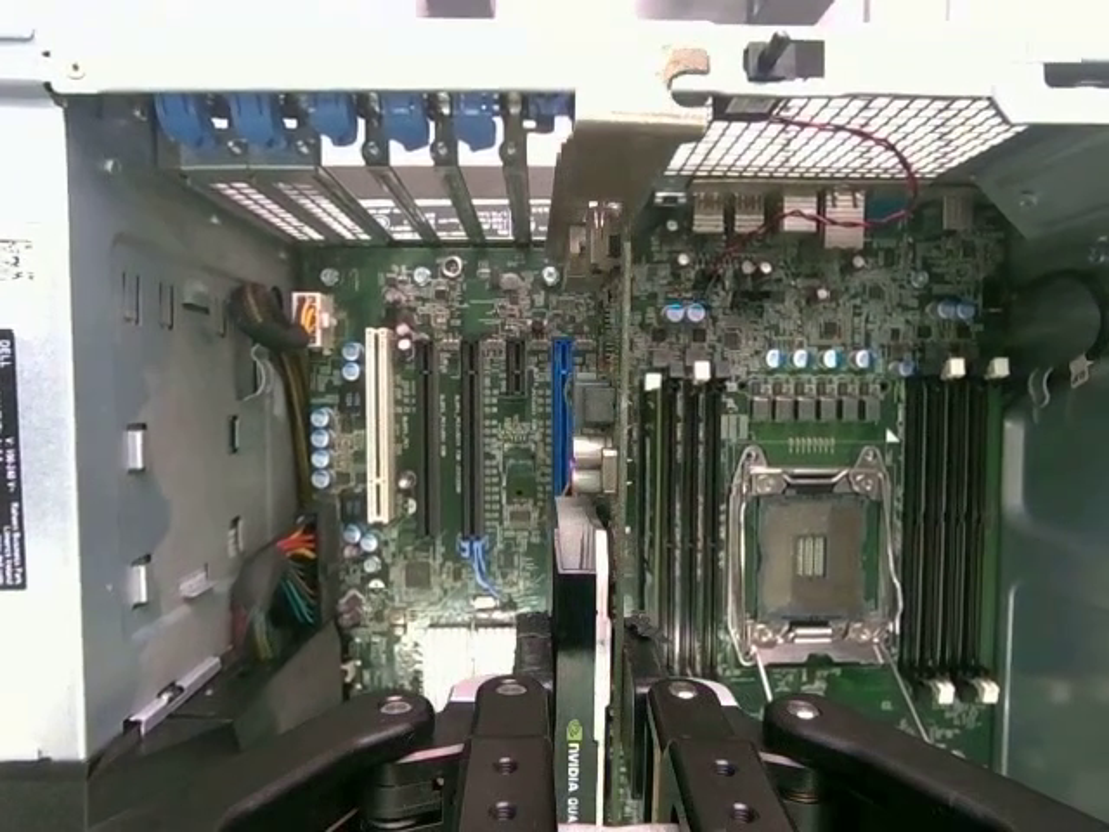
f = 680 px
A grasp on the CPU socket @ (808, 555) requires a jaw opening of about 7.9 centimetres.
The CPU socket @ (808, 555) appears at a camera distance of 31.7 centimetres.
